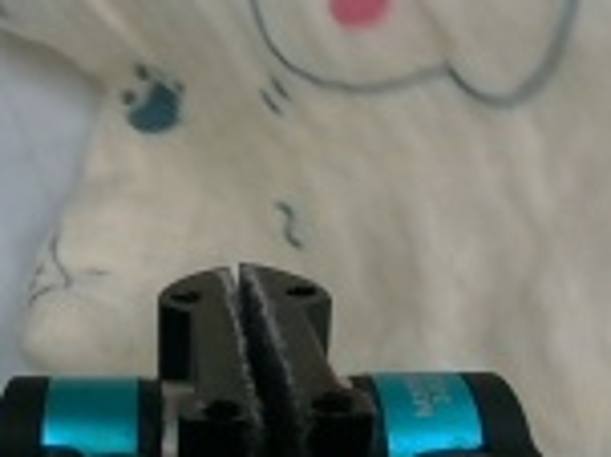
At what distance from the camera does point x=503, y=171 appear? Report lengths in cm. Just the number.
15.9
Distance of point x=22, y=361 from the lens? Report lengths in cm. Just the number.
13.4
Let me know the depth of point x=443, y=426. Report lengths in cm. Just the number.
8.4
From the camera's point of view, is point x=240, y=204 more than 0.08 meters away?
yes
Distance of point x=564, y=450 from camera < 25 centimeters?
yes
